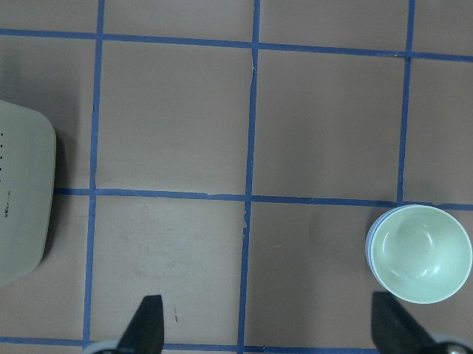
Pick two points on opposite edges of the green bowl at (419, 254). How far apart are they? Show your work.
Real size ≈ 13.8 cm
Edges: (419, 205), (419, 303)
Size in pixels = 303 − 205 = 98 px
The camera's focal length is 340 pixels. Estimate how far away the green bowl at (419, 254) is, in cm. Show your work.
Depth = focal length × real size ÷ size in pixels = 340 × 13.8 ÷ 98 = 47.9 cm
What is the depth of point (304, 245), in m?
0.542
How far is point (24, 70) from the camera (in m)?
0.516
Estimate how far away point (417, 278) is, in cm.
52.0
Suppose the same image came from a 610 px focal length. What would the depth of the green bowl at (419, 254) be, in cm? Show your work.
Depth = focal length × real size ÷ size in pixels = 610 × 13.8 ÷ 98 = 85.9 cm
